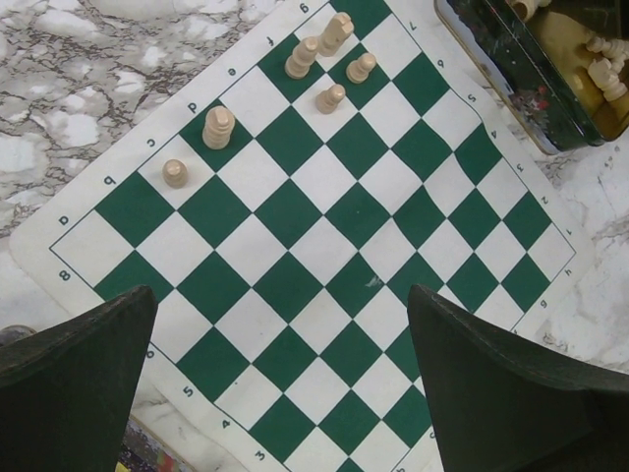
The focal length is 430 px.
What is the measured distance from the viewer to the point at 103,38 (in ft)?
0.897

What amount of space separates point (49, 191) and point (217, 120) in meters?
0.123

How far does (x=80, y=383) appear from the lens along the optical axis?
9.4 centimetres

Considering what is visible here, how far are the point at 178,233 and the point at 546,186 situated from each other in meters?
0.306

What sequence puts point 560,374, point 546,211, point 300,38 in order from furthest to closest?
1. point 546,211
2. point 300,38
3. point 560,374

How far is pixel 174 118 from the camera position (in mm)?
284

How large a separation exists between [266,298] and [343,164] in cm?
11.3

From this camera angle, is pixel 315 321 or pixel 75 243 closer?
pixel 75 243

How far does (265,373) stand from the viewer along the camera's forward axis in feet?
0.990

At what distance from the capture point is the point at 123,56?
0.277 metres

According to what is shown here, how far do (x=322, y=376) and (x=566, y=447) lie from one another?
0.862 feet

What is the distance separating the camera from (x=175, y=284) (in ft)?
0.935

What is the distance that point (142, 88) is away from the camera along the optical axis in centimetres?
28.0

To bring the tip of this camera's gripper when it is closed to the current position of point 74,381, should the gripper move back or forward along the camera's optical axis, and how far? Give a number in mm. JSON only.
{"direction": "back", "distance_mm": 57}

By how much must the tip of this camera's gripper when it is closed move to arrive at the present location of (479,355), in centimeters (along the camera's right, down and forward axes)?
(4.8, 0.5, -5.6)

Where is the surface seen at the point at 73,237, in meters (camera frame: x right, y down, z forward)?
(-0.155, 0.001, 0.267)

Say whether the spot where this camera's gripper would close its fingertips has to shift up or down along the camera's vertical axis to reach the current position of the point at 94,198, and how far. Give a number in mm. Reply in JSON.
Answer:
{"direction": "up", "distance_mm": 45}

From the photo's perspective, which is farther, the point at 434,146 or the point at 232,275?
the point at 434,146

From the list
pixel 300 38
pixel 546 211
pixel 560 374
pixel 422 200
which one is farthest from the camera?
pixel 546 211

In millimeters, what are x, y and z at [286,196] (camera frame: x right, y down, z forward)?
(-20, -28, 306)

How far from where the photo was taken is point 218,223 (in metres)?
0.293

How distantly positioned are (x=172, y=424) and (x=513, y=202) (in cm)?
31.6

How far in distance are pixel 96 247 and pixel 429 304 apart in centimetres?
22.8

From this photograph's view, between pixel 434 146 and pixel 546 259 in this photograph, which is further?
pixel 546 259

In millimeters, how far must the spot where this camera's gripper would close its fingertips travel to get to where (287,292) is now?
159

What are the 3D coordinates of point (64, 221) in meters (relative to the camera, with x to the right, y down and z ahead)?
(-0.160, -0.009, 0.266)

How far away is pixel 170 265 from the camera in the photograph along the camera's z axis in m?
0.284
